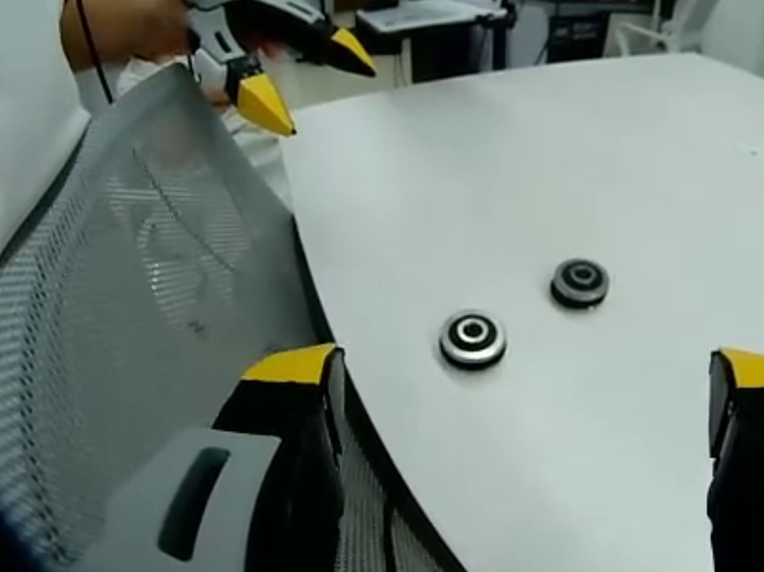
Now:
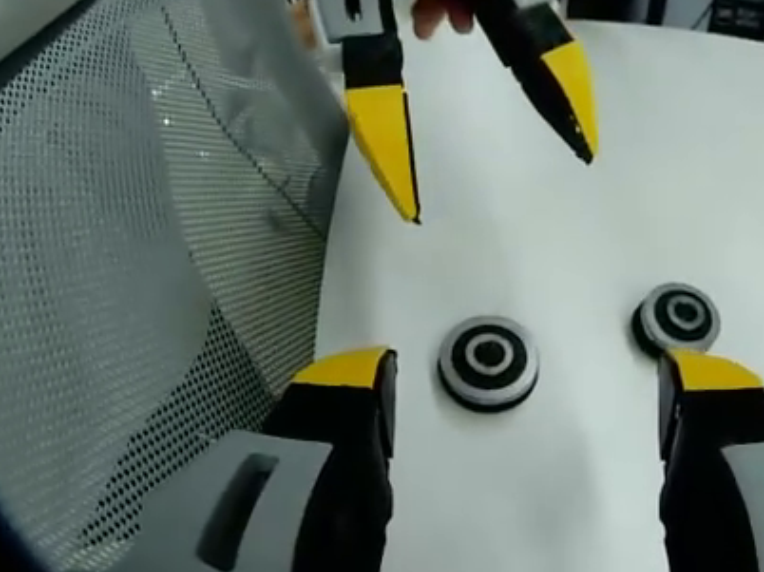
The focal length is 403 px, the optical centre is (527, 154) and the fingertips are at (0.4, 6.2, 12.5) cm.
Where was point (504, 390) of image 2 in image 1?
[488, 350]
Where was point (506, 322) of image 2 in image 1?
[477, 311]
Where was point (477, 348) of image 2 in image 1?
[465, 328]
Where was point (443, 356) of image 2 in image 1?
[443, 337]
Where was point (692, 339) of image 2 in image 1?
[591, 288]
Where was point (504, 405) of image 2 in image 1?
[490, 362]
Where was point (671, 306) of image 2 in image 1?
[573, 272]
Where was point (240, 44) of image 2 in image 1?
[195, 160]
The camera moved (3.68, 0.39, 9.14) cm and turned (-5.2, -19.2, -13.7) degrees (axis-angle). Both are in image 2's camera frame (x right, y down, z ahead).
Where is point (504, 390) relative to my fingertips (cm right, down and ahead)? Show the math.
Match in image 1: (488, 350)
Lens distortion: too large to triangulate
Depth ≈ 13.9 cm
Right of the camera ≈ -0.9 cm
Down from the camera ≈ 9.3 cm
Offset = (right, down, depth) - fingertips = (-0.9, 9.3, 13.9) - (0.4, 6.2, 12.5) = (-1.3, 3.1, 1.4) cm
If I closed now, would that point be between the fingertips? no
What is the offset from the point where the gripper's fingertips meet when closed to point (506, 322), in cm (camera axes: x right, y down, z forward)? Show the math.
Match in image 1: (477, 311)
Lens distortion: too large to triangulate
Depth ≈ 16.7 cm
Right of the camera ≈ -0.9 cm
Down from the camera ≈ 7.4 cm
Offset = (right, down, depth) - fingertips = (-0.9, 7.4, 16.7) - (0.4, 6.2, 12.5) = (-1.3, 1.2, 4.2) cm
If I closed now, would that point be between the fingertips? no
